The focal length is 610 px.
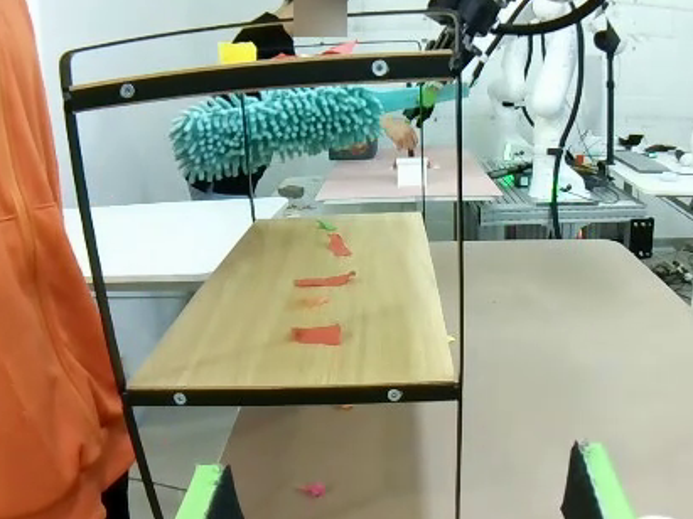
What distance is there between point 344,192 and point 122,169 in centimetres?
100.0

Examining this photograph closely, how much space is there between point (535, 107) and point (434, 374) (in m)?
1.76

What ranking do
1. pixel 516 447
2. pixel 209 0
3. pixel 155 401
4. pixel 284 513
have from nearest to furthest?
pixel 155 401 < pixel 284 513 < pixel 516 447 < pixel 209 0

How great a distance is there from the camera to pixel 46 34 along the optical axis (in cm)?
174.3

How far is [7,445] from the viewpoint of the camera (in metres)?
0.43

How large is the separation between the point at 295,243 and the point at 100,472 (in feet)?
1.00

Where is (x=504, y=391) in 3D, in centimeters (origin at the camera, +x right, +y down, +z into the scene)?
(16.7, 13.8, 61.3)

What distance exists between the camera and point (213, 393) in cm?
34.6

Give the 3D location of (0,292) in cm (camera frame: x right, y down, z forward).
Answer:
(-28.1, 2.2, 44.0)

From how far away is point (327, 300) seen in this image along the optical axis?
1.505 ft

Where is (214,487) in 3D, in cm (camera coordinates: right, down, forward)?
(-2.9, 5.0, 12.4)

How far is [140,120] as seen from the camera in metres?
2.58

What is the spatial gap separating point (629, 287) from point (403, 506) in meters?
0.59

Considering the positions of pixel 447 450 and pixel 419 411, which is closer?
pixel 447 450

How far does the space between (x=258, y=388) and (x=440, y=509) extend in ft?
0.69

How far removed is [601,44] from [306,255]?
2.13 meters

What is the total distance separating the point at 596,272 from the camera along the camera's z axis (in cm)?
94.2

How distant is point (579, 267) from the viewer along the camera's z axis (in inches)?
38.20

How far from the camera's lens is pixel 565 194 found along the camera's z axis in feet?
6.70

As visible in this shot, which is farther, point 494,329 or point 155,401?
point 494,329

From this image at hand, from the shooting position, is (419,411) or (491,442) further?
(419,411)

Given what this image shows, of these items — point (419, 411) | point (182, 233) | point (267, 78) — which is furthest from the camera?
point (182, 233)

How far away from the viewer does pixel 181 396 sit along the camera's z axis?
34.8 centimetres
